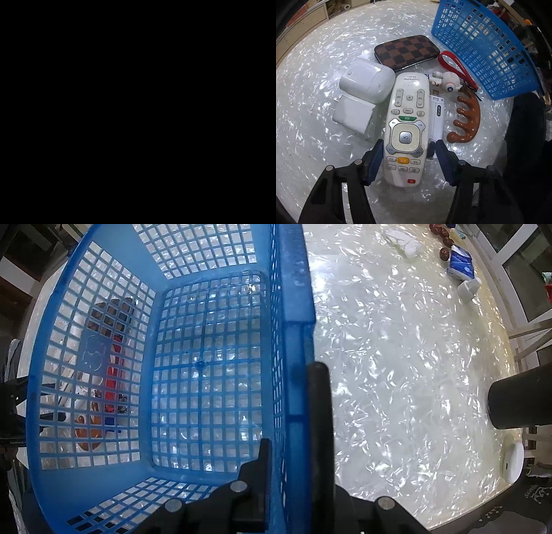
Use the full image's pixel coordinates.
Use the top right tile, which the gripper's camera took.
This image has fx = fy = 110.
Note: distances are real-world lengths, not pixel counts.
Query: Please determine how far apart the spot at pixel <368, 44> and the spot at pixel <389, 122> are. Reply in plain English.
Result: That's roughly 16.0 cm.
Query: Please determine how far apart the spot at pixel <497, 156> and the white remote @ <407, 124> are. Reply in plain English.
Result: That's roughly 22.1 cm.
Query: Please determine how far apart the spot at pixel <450, 69> and the spot at pixel <365, 28> are. Reply in plain English.
Result: That's roughly 20.7 cm.
Query: Please determine how far apart the spot at pixel <407, 134> and the spot at pixel <410, 35> are. Reply in plain English.
Result: That's roughly 20.6 cm.
Query: What depth does the camera see the white remote @ <407, 124> at? Reply in plain English.
Result: Depth: 10.6 cm.
Query: Has the spot at pixel <407, 134> got more than 20 cm of space between it and the camera?
Result: No
